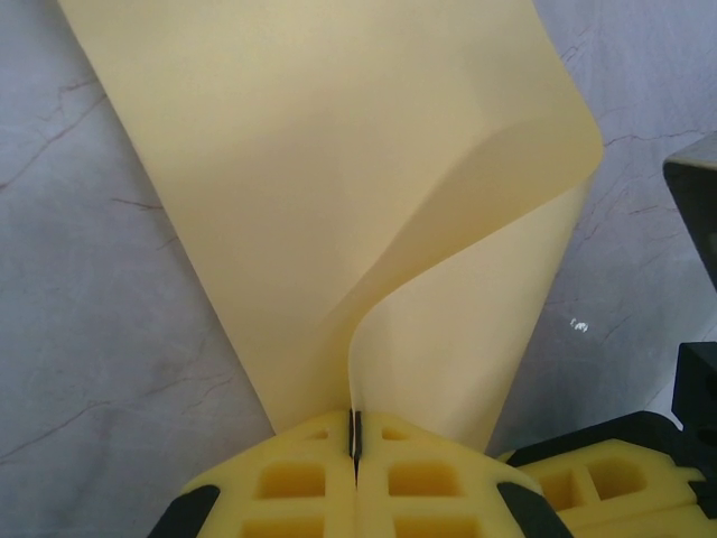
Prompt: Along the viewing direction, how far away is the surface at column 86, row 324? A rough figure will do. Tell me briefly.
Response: Estimated at 69 mm.

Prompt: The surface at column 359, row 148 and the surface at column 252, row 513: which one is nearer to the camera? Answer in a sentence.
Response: The surface at column 252, row 513 is closest.

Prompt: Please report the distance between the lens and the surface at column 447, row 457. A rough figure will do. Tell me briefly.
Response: Looks like 69 mm.

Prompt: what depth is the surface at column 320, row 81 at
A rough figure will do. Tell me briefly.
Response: Estimated at 83 mm.

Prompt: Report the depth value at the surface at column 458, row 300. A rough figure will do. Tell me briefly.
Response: 103 mm.

